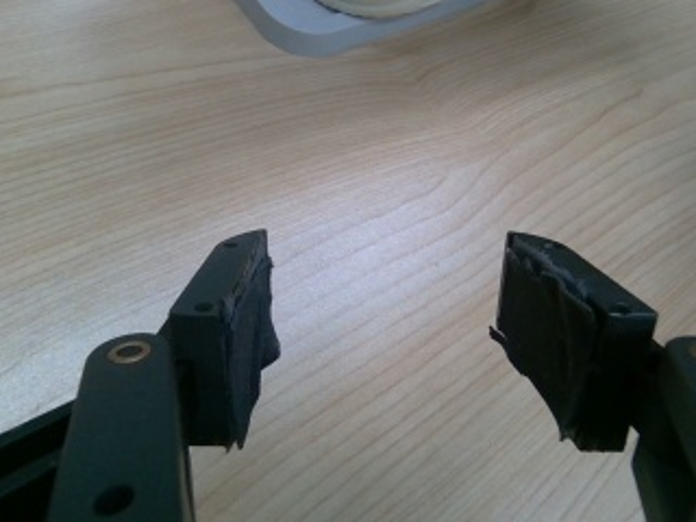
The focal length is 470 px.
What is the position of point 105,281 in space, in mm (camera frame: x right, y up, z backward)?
(-73, -6, -140)

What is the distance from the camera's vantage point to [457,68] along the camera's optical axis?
0.751 ft

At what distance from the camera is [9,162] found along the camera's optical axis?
14.6cm

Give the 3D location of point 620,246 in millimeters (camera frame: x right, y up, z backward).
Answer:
(121, 6, -211)

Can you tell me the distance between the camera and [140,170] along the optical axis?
15.8 cm

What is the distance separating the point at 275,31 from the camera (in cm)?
19.5

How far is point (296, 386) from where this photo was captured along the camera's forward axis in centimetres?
14.5

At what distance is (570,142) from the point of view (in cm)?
23.1

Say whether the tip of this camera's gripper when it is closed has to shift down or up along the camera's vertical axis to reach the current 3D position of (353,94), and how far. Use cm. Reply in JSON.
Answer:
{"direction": "up", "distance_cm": 7.3}

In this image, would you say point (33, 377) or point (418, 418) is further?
point (418, 418)

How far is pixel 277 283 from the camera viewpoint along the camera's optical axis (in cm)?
15.6

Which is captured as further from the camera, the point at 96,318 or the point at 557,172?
the point at 557,172

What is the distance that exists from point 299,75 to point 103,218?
0.099 m

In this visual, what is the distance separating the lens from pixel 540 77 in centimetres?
24.6

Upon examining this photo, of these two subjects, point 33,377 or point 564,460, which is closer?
point 33,377

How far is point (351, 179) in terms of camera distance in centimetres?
18.3

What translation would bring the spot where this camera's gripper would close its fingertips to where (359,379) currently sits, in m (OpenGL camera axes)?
(-0.004, -0.036, -0.040)

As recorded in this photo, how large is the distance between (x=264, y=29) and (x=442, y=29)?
94 mm

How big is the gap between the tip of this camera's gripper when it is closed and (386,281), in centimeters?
5.8

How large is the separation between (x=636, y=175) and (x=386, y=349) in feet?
0.552

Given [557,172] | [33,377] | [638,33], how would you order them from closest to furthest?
[33,377] < [557,172] < [638,33]

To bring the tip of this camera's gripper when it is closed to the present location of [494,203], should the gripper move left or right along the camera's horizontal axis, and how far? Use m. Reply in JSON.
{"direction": "right", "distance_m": 0.054}

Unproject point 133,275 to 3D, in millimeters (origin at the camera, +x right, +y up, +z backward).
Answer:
(-66, -4, -144)

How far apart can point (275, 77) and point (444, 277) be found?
0.348ft

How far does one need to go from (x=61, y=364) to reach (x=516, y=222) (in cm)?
17.2

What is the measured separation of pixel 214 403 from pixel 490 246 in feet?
0.467

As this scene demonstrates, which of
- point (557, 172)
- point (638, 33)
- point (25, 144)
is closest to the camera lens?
point (25, 144)
